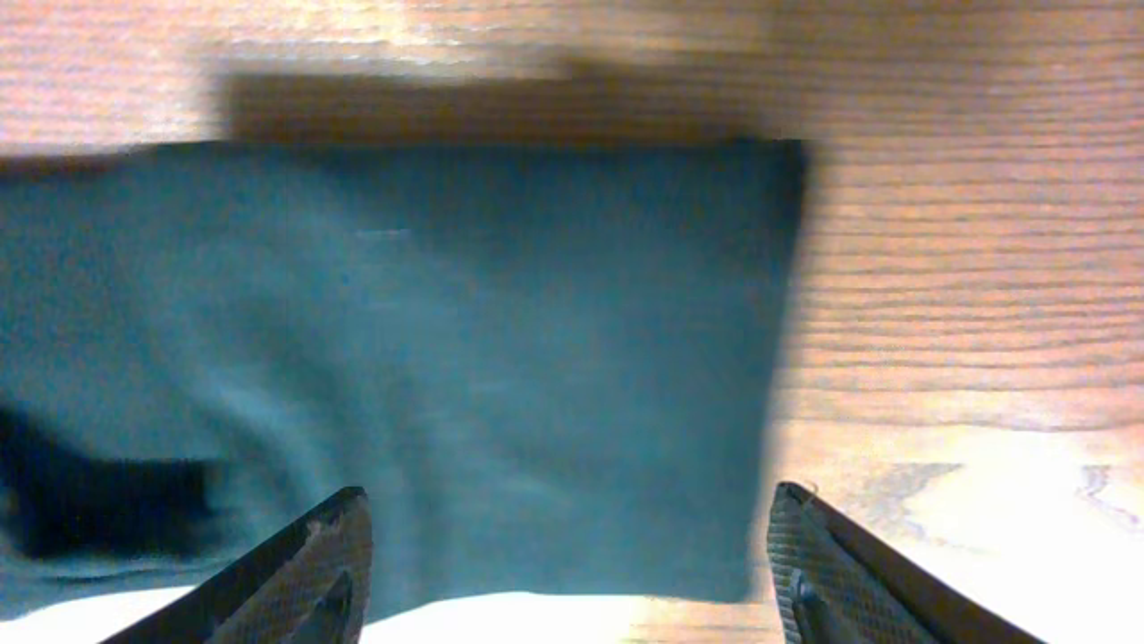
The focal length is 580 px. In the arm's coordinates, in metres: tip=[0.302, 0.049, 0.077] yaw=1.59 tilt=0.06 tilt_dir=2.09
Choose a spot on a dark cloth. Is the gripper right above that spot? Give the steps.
Dark cloth: at (454, 328)
Spot straight below the gripper: (554, 339)
Offset right in the image ≈ -0.028 m
Offset up in the image ≈ 0.004 m
Image right, in the arm's axes = (cos(yaw), sin(yaw)) = (cos(1.59), sin(1.59)) = (-0.019, 1.000)
Image up, in the arm's axes = (-sin(yaw), cos(yaw)) = (-1.000, -0.019)
Move = offset right · image right + offset up · image up = -0.028 · (-0.019, 1.000) + 0.004 · (-1.000, -0.019) = (-0.003, -0.028) m
Goal = tip + move = (0.302, 0.049) + (-0.003, -0.028) = (0.299, 0.021) m
Distance to move = √((-0.003)² + (-0.028)²) = 0.028 m
Lined up (within 0.02 m)? 0.028 ≥ 0.02, so no
